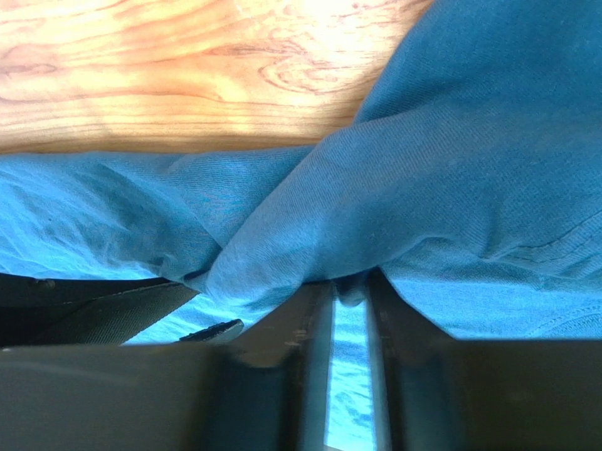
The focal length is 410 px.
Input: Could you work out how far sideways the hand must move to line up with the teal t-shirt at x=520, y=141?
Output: right by 4.1 cm
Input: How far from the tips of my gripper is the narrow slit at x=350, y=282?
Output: approx. 1.8 cm
